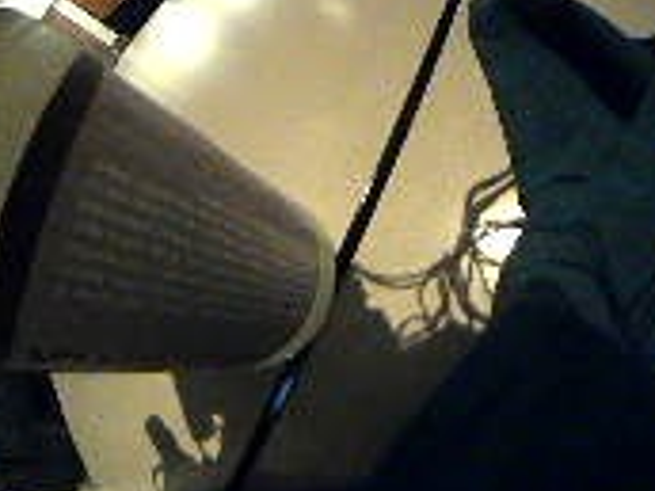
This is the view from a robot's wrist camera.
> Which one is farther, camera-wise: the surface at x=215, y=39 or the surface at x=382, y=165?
The farther one is the surface at x=215, y=39.
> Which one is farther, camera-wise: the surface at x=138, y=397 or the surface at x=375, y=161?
The farther one is the surface at x=138, y=397.
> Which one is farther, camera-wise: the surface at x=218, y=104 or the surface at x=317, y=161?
The farther one is the surface at x=218, y=104.
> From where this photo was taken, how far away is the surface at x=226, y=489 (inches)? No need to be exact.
5 in.
